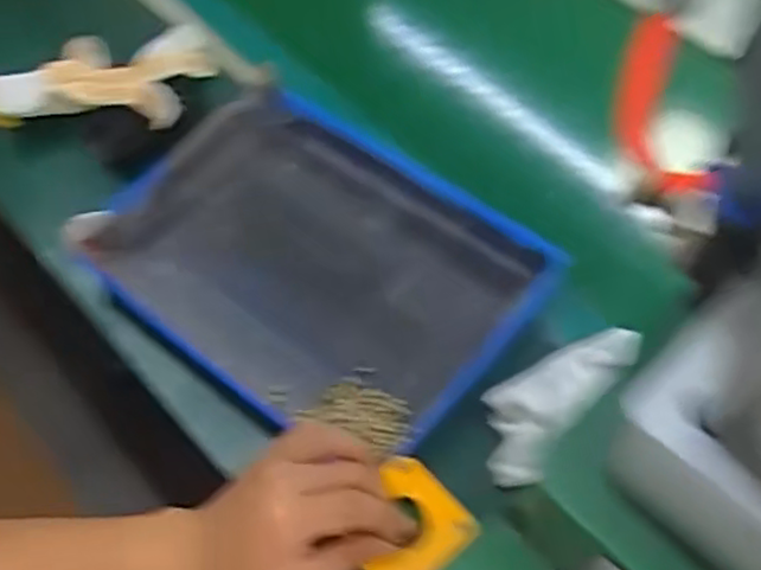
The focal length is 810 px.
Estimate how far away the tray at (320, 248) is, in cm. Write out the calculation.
Edge pixels: (174, 145), (477, 385)
Actual span ≈ 30.7 cm
Apparent span = √((477 - 174)² + (385 - 145)²) = 387 px
Distance from the camera = focal length · actual span / apparent span = 810 · 30.7 / 387 = 64.3 cm
